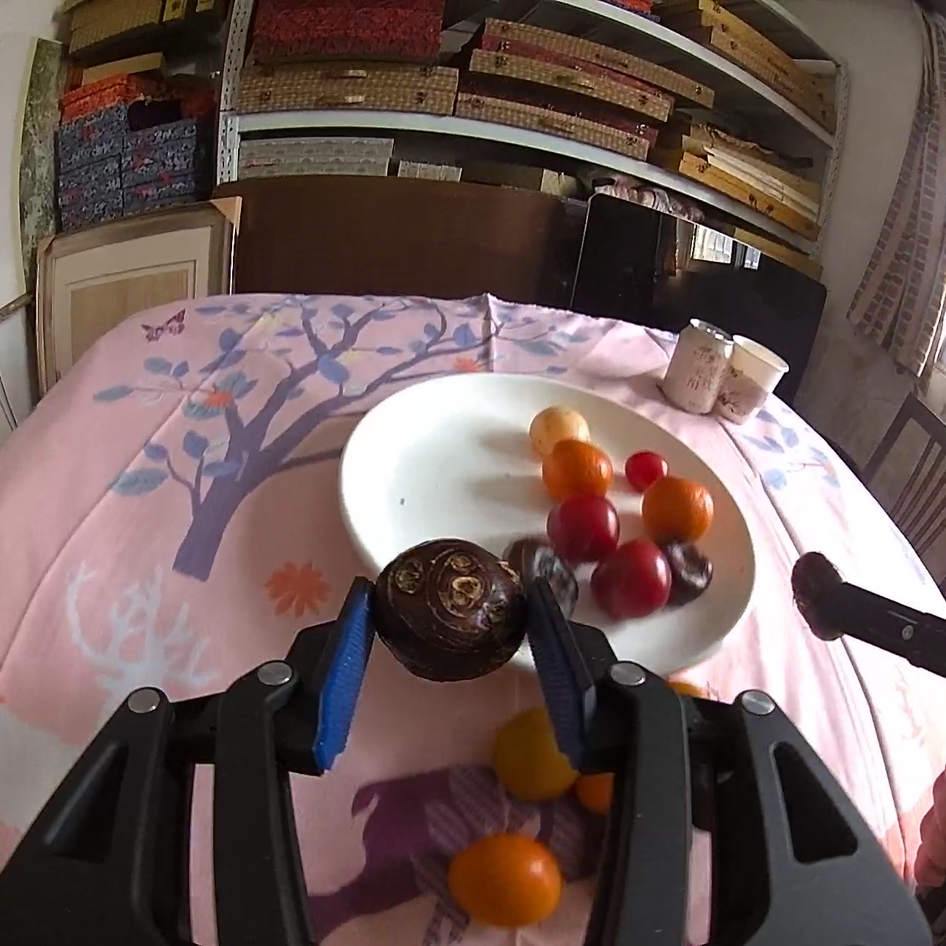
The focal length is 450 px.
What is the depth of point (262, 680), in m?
0.075
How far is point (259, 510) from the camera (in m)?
0.245
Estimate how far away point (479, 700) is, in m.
0.180
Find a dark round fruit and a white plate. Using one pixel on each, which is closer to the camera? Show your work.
Dark round fruit: at (452, 608), depth ≈ 10.7 cm
White plate: at (427, 466), depth ≈ 28.4 cm
Depths: 10.7 < 28.4
Closer to the camera: dark round fruit
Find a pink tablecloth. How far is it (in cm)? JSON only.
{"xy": [92, 525], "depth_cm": 20.7}
